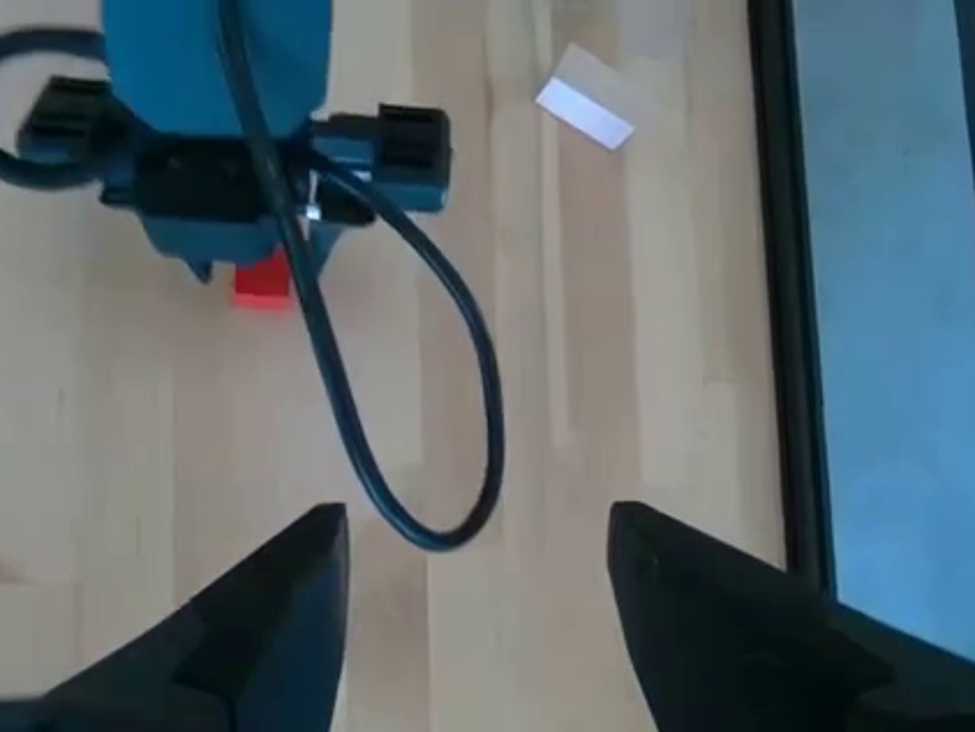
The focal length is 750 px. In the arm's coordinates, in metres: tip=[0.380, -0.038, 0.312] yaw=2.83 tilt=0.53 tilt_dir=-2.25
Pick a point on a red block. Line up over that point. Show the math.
Red block: at (259, 285)
Spot straight below the gripper: (301, 517)
Gap right in the picture: about -0.027 m
Gap up in the picture: about 0.128 m
Picture right, in the arm's axes = (cos(yaw), sin(yaw)) = (cos(2.83), sin(2.83)) = (-0.952, 0.307)
Picture up, in the arm's axes = (-sin(yaw), cos(yaw)) = (-0.307, -0.952)
Move = gap right * picture right + gap up * picture up = -0.027 * (-0.952, 0.307) + 0.128 * (-0.307, -0.952) = (-0.014, -0.130) m
Goal = tip + move = (0.380, -0.038) + (-0.014, -0.130) = (0.366, -0.168) m
Length of the move = sqrt((-0.014)^2 + (-0.130)^2) = 0.131 m
Already lined up (within 0.02 m)? 0.131 >= 0.02, so no
